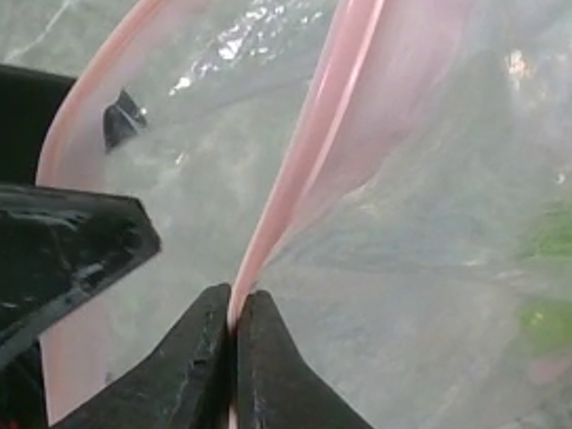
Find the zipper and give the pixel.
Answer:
(364,22)

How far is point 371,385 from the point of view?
1.304 feet

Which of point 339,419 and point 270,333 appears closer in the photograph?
point 339,419

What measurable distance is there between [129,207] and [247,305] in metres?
0.040

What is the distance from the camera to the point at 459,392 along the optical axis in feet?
1.228

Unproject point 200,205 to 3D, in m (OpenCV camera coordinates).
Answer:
(-0.046, -0.005, 0.447)

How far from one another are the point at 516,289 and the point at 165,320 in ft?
0.654

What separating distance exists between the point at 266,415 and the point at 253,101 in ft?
1.147

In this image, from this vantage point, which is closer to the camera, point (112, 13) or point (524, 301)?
point (524, 301)

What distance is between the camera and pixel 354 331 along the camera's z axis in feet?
1.311

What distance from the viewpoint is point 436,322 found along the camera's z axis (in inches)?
14.87

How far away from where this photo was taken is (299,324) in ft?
1.357

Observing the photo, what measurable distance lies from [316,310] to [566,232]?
12.8 centimetres

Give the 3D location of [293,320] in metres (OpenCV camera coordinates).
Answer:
(0.003, 0.053, 0.415)

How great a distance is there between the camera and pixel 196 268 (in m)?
0.451

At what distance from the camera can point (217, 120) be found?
43.6 centimetres

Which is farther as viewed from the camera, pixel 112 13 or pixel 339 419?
pixel 112 13

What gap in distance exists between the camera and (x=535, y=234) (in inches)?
13.56
